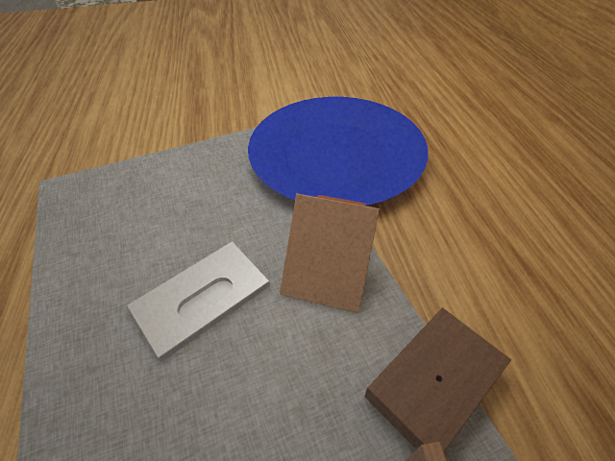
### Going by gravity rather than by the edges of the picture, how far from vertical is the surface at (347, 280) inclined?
about 43°

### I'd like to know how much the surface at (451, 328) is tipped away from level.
about 0°

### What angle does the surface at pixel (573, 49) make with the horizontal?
about 90°

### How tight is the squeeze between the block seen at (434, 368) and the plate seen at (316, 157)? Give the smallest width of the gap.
about 0.13 meters

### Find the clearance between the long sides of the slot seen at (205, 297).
about 0.02 meters

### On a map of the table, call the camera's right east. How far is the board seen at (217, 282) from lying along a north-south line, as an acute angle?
about 51°

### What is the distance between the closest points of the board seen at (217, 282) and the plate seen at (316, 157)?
about 0.07 meters

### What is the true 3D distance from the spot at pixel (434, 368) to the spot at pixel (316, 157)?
about 0.27 meters

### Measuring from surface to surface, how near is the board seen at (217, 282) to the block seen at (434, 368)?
about 0.12 meters

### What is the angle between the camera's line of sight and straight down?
about 40°

